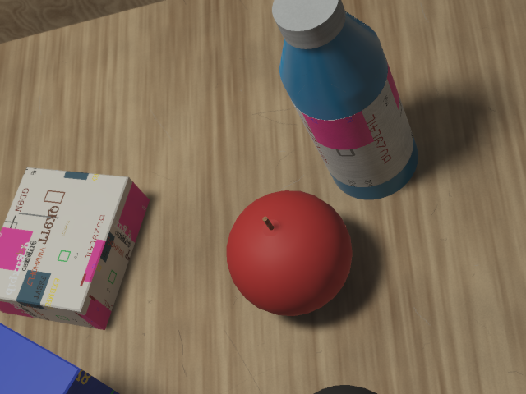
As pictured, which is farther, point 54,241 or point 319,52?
point 54,241

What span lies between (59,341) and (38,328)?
0.018 m

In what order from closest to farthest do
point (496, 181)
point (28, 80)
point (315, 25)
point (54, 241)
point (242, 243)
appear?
point (315, 25), point (242, 243), point (496, 181), point (54, 241), point (28, 80)

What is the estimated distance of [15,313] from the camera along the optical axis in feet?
1.797

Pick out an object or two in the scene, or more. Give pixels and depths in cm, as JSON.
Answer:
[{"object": "bottle", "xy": [345, 97], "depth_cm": 42.7}]

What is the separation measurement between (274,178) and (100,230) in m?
0.103

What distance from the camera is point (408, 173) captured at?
19.86 inches

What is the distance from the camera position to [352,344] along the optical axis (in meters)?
0.475

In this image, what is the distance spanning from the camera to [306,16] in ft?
1.320

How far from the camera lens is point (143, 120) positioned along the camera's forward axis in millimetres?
589

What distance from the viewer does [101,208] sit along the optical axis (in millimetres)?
528

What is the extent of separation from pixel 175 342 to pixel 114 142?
14.6 cm

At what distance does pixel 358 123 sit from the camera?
0.446 m

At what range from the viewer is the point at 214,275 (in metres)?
0.520

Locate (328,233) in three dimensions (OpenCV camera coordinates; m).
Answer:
(0.032, 0.018, 0.454)

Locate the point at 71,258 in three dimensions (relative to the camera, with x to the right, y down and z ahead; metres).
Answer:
(-0.106, 0.034, 0.518)

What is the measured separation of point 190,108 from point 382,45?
0.124m

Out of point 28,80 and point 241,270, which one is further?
point 28,80
